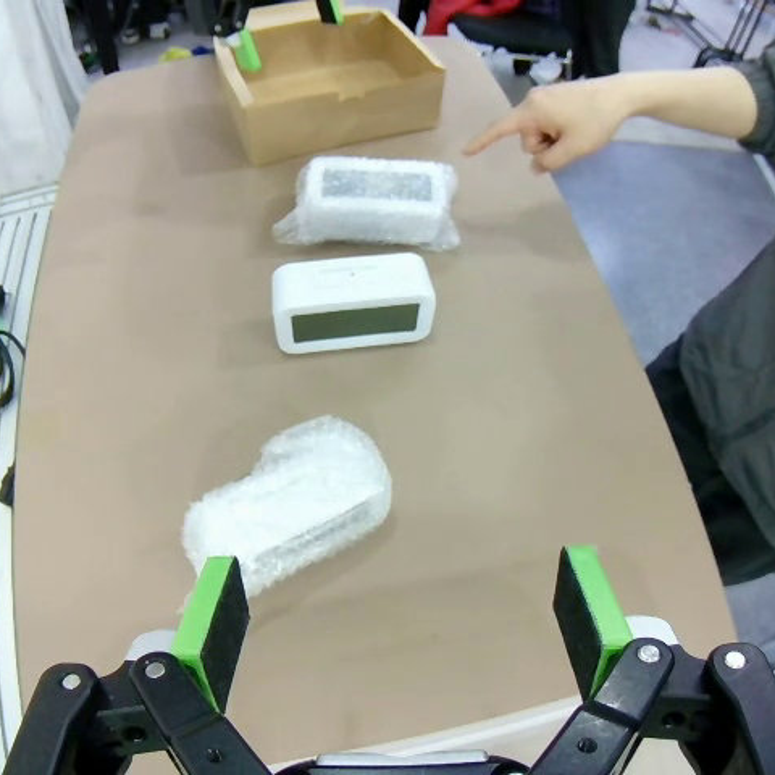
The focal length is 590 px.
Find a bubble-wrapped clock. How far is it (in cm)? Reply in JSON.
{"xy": [367, 199], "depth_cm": 54.3}
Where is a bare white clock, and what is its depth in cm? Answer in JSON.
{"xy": [354, 302], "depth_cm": 47.0}
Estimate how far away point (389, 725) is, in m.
0.39
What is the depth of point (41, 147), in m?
1.59
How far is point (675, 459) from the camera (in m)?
0.50
